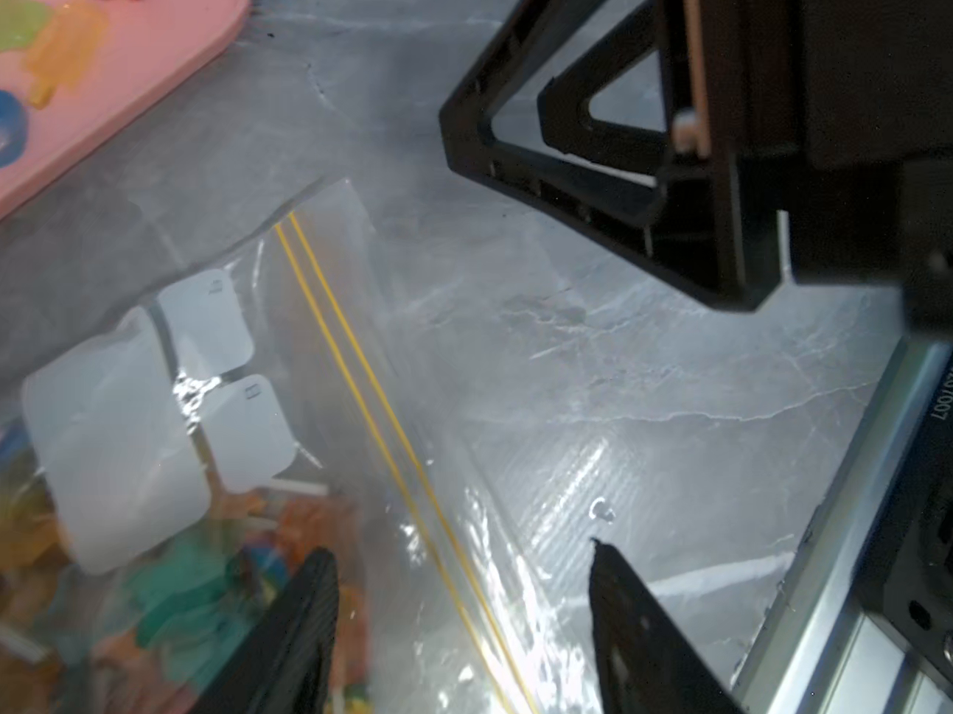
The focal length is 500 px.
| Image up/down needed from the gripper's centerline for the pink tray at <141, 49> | Up |
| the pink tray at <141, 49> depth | 0.16m |
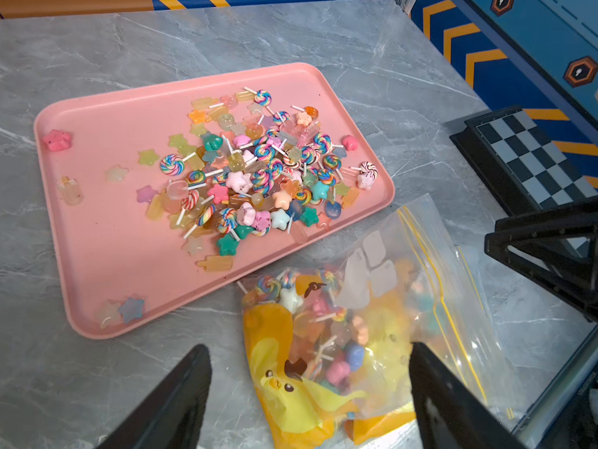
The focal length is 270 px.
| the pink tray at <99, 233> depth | 0.27m |
